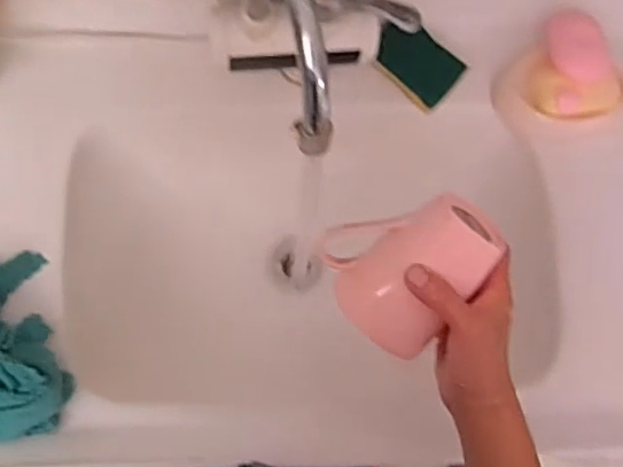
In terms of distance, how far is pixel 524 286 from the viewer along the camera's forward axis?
2.209 feet

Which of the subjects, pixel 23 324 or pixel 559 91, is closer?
pixel 23 324

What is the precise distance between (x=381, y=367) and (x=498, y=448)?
0.274 m

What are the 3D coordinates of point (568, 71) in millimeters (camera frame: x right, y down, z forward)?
(245, -155, 657)

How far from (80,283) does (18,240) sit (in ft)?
0.273

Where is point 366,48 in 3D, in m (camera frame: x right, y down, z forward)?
(0.049, -0.168, 0.607)

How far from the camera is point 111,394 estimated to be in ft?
2.302

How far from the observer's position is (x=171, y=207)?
728 mm

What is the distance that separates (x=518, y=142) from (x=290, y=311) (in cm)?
30.2

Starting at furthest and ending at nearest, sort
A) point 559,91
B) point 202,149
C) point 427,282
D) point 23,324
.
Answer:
point 202,149 > point 559,91 > point 23,324 > point 427,282

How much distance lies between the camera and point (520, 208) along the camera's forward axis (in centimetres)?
67.6

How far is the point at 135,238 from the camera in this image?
718 mm

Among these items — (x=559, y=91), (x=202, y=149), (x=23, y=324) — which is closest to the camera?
(x=23, y=324)

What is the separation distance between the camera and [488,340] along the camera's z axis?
47.5 cm

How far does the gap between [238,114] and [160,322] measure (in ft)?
0.825

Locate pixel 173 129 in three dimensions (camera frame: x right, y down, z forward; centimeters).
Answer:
(-15.2, -11.5, 71.0)

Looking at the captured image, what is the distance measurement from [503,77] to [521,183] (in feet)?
0.364

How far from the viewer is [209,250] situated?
745mm

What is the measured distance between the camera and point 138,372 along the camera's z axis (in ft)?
2.355

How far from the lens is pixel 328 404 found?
2.411 ft

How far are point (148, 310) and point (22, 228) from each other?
0.165 meters
